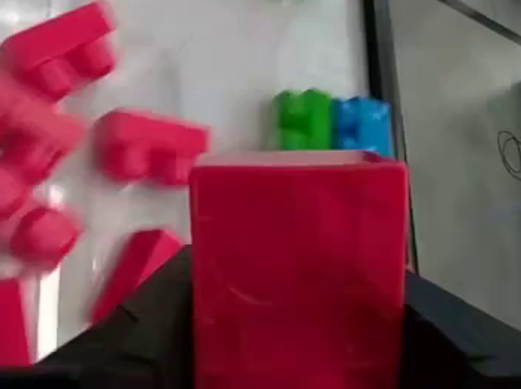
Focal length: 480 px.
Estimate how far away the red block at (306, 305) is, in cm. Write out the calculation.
Real size ≈ 3.2 cm
Edges: (193, 305), (403, 305)
Size in pixels = 403 - 193 = 210 px
Depth = focal length · real size / size in pixels = 480 · 3.2 / 210 = 7.3 cm
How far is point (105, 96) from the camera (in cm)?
31.4
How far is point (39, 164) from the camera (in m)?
0.254
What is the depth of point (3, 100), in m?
0.243
